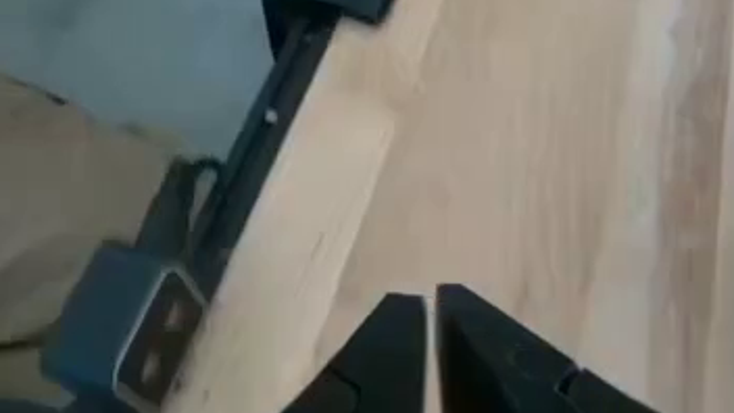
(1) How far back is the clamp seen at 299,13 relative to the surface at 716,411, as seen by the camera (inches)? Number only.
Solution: 3.4
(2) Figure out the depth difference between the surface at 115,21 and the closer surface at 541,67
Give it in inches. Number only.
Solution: 40.5
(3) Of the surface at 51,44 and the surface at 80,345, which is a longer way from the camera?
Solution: surface at 51,44
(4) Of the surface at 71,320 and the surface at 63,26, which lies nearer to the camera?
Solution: surface at 71,320
